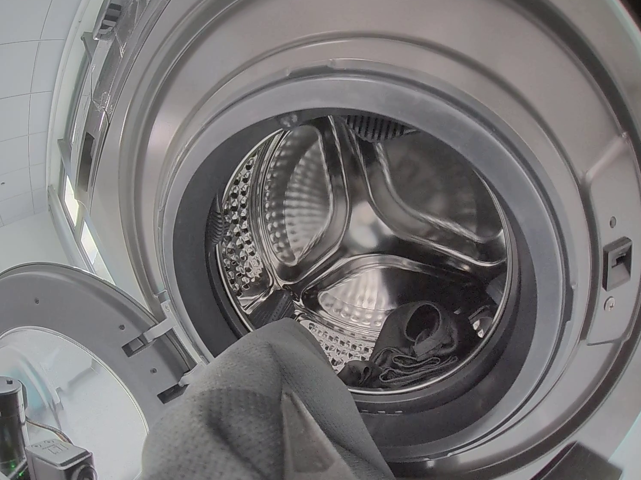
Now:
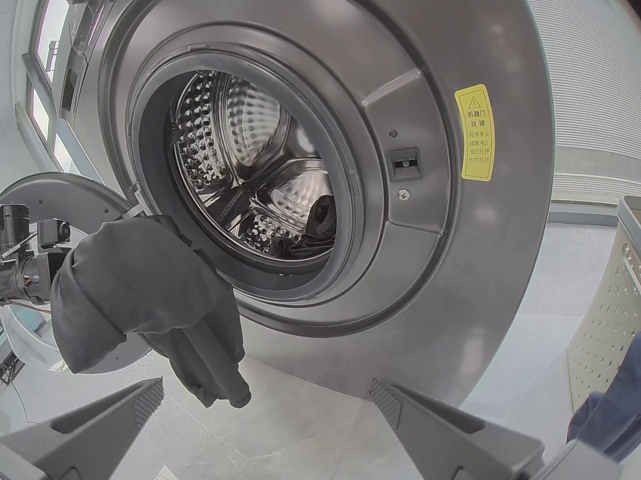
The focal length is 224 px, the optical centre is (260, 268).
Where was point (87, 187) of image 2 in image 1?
[99, 292]
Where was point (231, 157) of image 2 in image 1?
[270, 256]
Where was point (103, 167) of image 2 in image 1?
[120, 266]
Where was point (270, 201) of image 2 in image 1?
[318, 305]
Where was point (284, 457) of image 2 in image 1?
out of view
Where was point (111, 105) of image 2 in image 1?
[136, 182]
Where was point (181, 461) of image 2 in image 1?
out of view
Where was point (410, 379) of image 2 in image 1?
out of view
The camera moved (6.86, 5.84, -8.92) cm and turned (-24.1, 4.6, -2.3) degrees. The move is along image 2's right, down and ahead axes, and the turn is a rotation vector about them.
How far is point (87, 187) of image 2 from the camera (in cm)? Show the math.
Match in image 1: (99, 292)
Lens distortion: too large to triangulate
Estimated depth ≈ 30.1 cm
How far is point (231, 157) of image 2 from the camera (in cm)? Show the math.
Match in image 1: (270, 256)
Lens distortion: too large to triangulate
Estimated depth ≈ 55.1 cm
